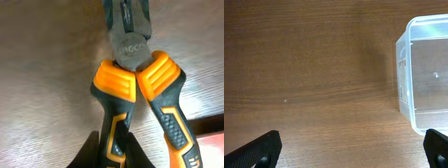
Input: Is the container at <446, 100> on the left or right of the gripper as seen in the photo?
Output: Looks like right.
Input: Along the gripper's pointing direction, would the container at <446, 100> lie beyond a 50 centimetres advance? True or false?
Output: False.
